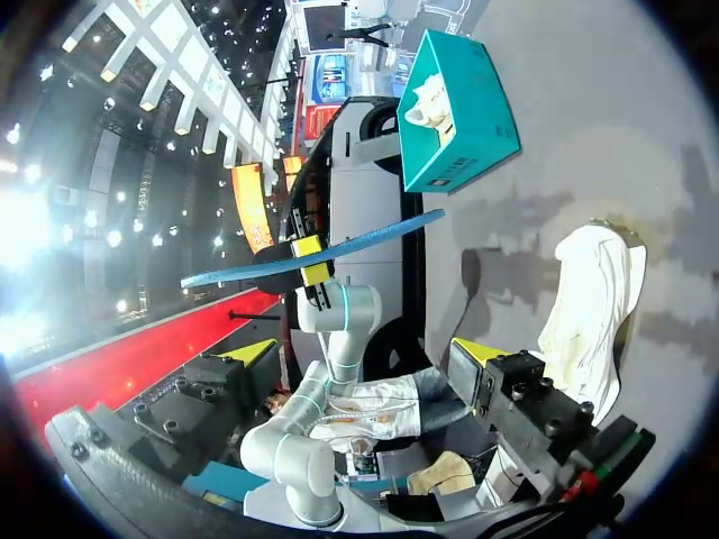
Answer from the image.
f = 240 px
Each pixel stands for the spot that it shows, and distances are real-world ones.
Could you work out the distance between the spot at pixel (484,321) and the spot at pixel (267,69)? Use a full sentence. As the crow flies, the spot at pixel (484,321) to the spot at pixel (267,69) is 892 centimetres.
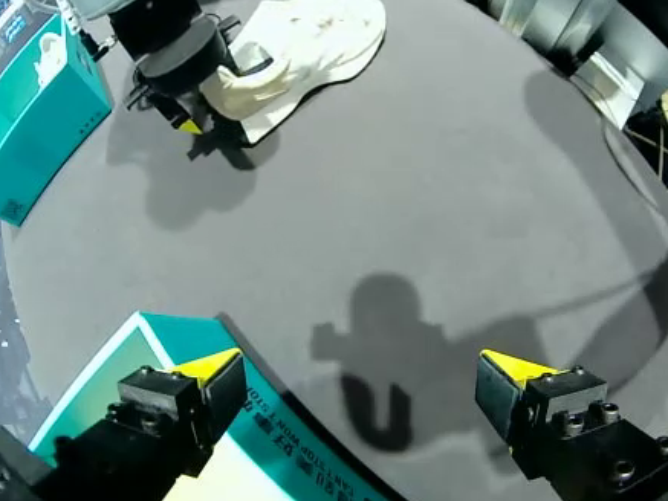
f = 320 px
Could you work out the distance between the sneaker at (304,43) and the spot at pixel (135,141)? Use a full sentence. As the crow flies, the sneaker at (304,43) to the spot at pixel (135,141) is 29 centimetres.
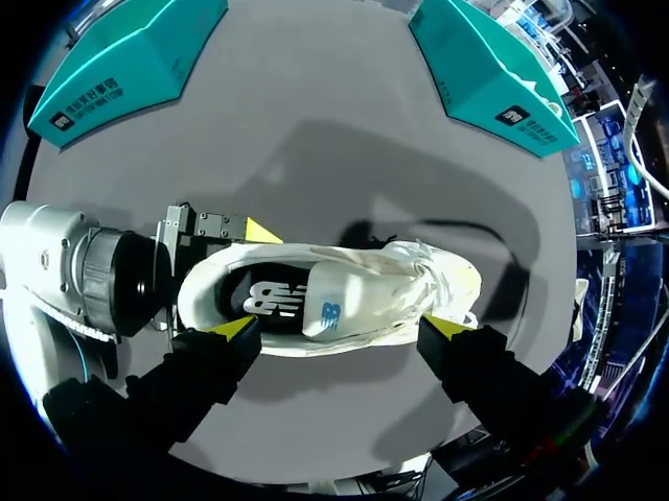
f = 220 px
Could you work out the distance between the white padded tongue at (325,314) and the spot at pixel (489,166)? Use a full sentence. As the crow flies, the white padded tongue at (325,314) to the spot at pixel (489,166) is 36 centimetres.
